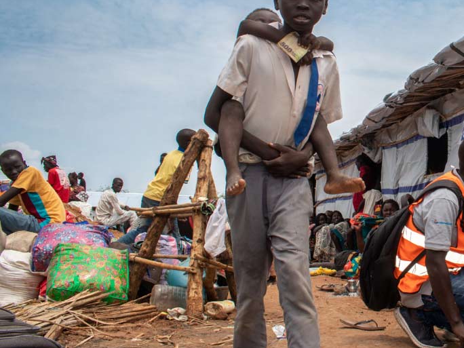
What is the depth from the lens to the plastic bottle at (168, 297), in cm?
518.8
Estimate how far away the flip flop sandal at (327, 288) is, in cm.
758.8
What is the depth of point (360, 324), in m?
4.492
